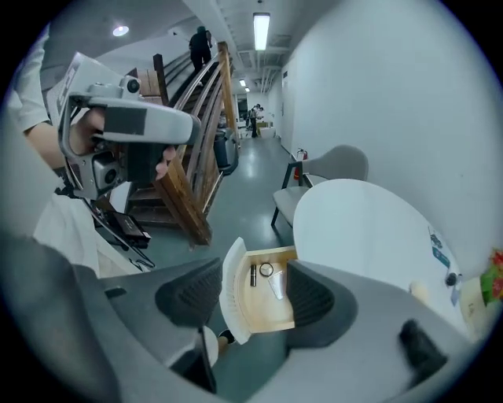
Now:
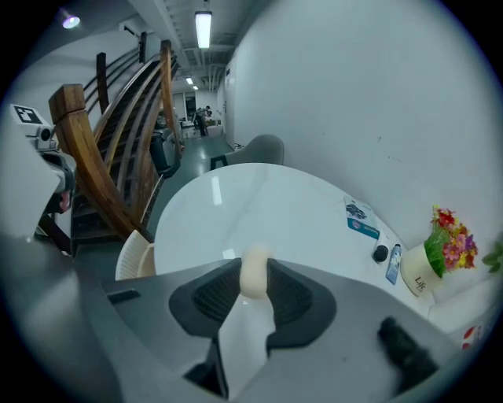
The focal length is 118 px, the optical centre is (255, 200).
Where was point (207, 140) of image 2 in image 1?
[260, 141]
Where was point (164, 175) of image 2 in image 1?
[224, 173]
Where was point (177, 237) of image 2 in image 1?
[325, 258]
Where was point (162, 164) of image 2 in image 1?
[223, 162]
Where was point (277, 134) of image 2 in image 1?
[355, 146]
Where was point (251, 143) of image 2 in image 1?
[329, 153]
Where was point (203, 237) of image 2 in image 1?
[350, 259]
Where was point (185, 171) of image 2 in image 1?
[240, 170]
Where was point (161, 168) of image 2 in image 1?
[222, 166]
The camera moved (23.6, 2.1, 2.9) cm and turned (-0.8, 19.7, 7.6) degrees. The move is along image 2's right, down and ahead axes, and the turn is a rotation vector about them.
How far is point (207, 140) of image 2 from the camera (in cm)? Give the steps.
In image 1: (260, 141)
Lens distortion: too large to triangulate
Depth: about 339.0 cm
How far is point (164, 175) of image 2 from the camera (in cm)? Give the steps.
In image 1: (224, 173)
Lens distortion: too large to triangulate
Depth: about 162.2 cm
